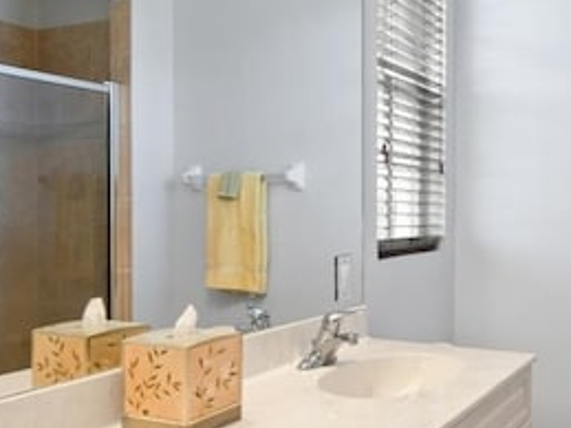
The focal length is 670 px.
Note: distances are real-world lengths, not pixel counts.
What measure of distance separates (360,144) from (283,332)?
0.65m

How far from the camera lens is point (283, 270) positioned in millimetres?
1781

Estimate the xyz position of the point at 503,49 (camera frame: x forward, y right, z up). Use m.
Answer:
(2.52, 0.86, 0.65)

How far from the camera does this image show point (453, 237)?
266 cm

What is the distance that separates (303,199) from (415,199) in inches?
28.5

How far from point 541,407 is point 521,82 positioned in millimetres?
1258

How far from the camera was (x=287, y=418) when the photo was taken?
1282 millimetres

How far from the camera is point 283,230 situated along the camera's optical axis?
5.85 ft

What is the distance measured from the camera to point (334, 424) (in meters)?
1.22

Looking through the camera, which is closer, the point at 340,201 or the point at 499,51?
the point at 340,201

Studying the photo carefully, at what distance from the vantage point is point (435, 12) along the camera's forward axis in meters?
2.56

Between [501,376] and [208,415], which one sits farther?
[501,376]

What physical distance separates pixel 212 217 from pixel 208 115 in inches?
9.1

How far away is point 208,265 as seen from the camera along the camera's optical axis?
157 centimetres

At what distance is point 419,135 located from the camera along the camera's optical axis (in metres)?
2.46

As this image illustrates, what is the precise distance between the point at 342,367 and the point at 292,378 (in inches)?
6.3

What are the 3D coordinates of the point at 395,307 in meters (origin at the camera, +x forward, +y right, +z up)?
(2.25, 0.38, -0.32)

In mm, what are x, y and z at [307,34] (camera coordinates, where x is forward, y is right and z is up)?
(1885, 74, 497)

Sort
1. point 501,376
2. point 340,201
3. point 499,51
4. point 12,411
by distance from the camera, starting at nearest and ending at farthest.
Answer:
point 12,411
point 501,376
point 340,201
point 499,51

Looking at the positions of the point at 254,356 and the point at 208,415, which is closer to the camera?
the point at 208,415

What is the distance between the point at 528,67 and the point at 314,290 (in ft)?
4.25

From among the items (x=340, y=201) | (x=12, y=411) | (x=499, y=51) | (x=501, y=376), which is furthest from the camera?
(x=499, y=51)

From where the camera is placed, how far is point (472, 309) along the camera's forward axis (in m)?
2.60
